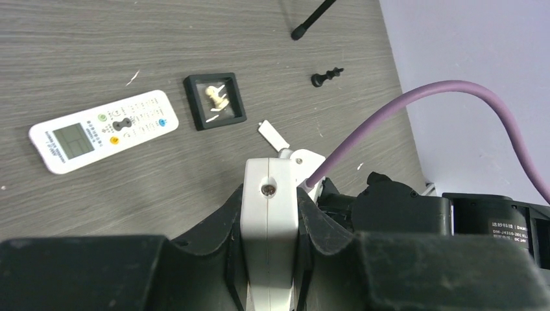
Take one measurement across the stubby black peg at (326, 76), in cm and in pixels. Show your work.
Real span ≈ 5.8 cm
Edge pixels: (311, 82), (341, 72)
Span in pixels = √((341 − 311)² + (82 − 72)²) = 32 px
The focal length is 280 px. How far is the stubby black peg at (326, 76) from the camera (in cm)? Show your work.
Distance from the camera = focal length × real span / span in pixels = 280 × 5.8 / 32 = 50.8 cm
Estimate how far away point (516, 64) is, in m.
0.605
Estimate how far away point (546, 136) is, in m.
0.603
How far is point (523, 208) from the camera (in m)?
0.232
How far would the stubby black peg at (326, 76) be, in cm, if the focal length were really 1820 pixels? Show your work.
Distance from the camera = focal length × real span / span in pixels = 1820 × 5.8 / 32 = 329.9 cm
